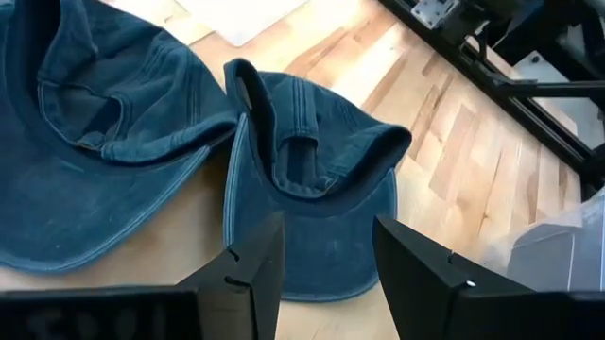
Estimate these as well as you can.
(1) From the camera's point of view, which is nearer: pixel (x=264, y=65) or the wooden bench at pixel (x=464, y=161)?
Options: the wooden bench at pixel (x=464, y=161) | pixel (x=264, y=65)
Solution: pixel (x=264, y=65)
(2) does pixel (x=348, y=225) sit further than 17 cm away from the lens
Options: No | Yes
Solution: Yes
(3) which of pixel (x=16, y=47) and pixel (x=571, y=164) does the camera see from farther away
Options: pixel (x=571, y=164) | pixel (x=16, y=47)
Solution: pixel (x=571, y=164)
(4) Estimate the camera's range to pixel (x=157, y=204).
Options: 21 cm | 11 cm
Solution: 21 cm
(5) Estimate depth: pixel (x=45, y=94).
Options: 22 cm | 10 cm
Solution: 22 cm
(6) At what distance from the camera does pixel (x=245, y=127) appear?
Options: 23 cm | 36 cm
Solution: 23 cm
